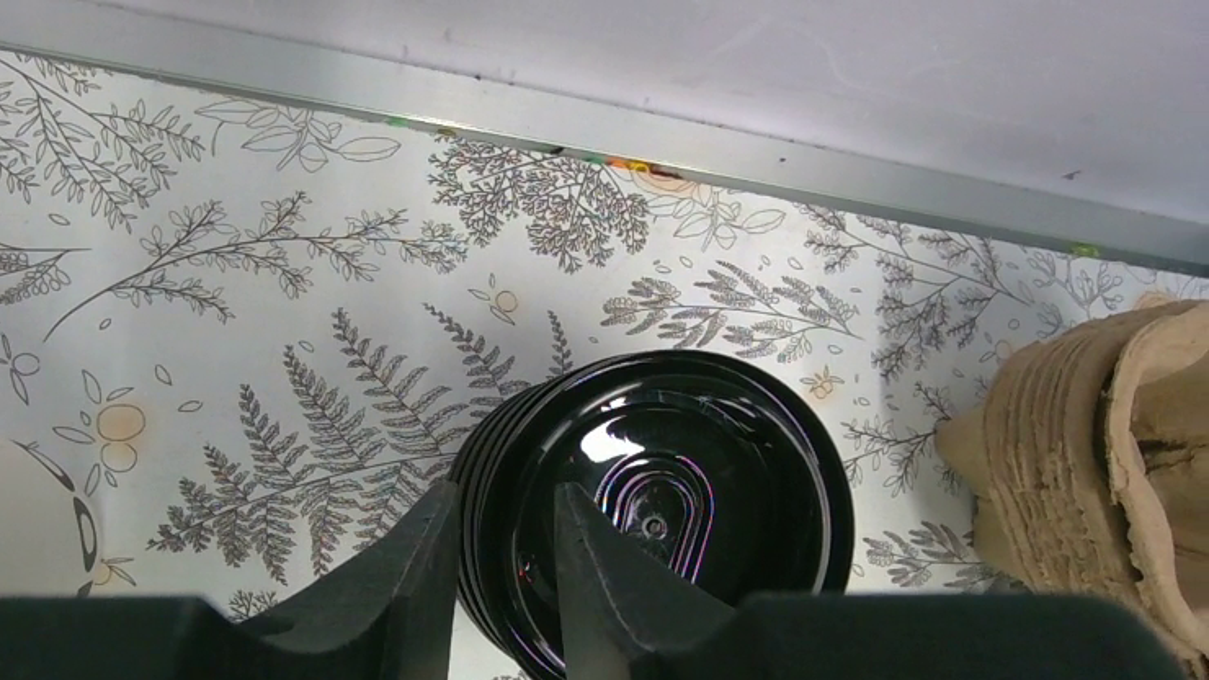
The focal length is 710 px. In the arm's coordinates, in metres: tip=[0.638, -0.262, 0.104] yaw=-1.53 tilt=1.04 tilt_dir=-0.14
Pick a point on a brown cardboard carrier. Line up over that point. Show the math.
Brown cardboard carrier: pixel (1077, 453)
Spot straight below the gripper: (504, 488)
Gap right in the picture ≈ 0.178 m
Gap up in the picture ≈ 0.012 m
Picture right, in the arm's axes = (cos(yaw), sin(yaw)) = (cos(-1.53), sin(-1.53)) = (0.041, -0.999)
Picture up, in the arm's axes = (-sin(yaw), cos(yaw)) = (0.999, 0.041)
Move = gap right * picture right + gap up * picture up = 0.178 * (0.041, -0.999) + 0.012 * (0.999, 0.041) = (0.019, -0.177) m
Goal = tip + move = (0.638, -0.262) + (0.019, -0.177) = (0.657, -0.439) m
Distance to move = sqrt(0.019^2 + (-0.177)^2) = 0.178 m
Lined up before the move (within 0.02 m)? 0.178 >= 0.02, so no
